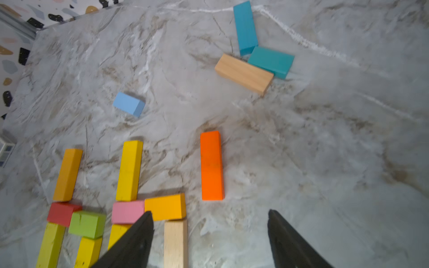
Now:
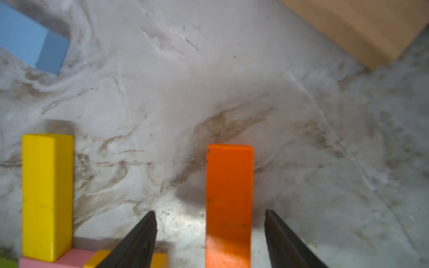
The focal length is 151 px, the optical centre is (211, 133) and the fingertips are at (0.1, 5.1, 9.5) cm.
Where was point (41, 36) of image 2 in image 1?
[137, 102]
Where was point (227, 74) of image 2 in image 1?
[208, 106]
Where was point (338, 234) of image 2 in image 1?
[264, 167]
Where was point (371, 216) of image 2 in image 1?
[277, 156]
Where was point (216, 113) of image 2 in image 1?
[204, 122]
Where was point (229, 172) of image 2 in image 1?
[209, 141]
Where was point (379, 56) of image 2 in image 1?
[259, 91]
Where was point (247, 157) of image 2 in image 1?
[216, 134]
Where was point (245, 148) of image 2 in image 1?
[215, 132]
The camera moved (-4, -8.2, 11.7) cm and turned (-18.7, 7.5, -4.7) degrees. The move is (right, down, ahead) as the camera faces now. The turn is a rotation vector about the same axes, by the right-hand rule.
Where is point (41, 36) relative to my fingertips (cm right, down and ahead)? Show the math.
Match in image 1: (137, 102)
Lens distortion: small
With the camera's turn undone = (137, 102) rotated by (18.7, -7.5, 4.7) degrees = (103, 30)
Shift in x = 103 - 41 = 62 px
Pixels from centre = 103 - 211 = -108 px
Depth = (focal length * move right - pixels from centre * move ahead) / shift = (151 * (-4) - (-108) * 11.7) / 62 = (-604 - (-1263.6)) / 62 = 659.6 / 62 = 10.6 cm
Right of the camera ~ -12.0 cm
Down from the camera ~ -6.4 cm
Offset = (right, down, depth) - fingertips = (-12.0, -6.4, 10.6) - (0.1, 5.1, 9.5) = (-12.1, -11.5, 1.1) cm
Is that point where the fingertips would close? no
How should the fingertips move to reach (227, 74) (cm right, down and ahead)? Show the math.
Match in image 1: (208, 106)
Lens distortion: small
With the camera's turn undone = (208, 106) rotated by (18.7, -7.5, 4.7) degrees = (191, 48)
Shift in x = 191 - 227 = -36 px
Pixels from centre = 191 - 211 = -20 px
Depth = (focal length * move right - pixels from centre * move ahead) / shift = (151 * (-4) - (-20) * 11.7) / (-36) = (-604 - (-234)) / (-36) = -370 / (-36) = 10.3 cm
Right of the camera ~ 1.1 cm
Down from the camera ~ -3.7 cm
Offset = (right, down, depth) - fingertips = (1.1, -3.7, 10.3) - (0.1, 5.1, 9.5) = (1.0, -8.8, 0.8) cm
Is that point where the fingertips would close? no
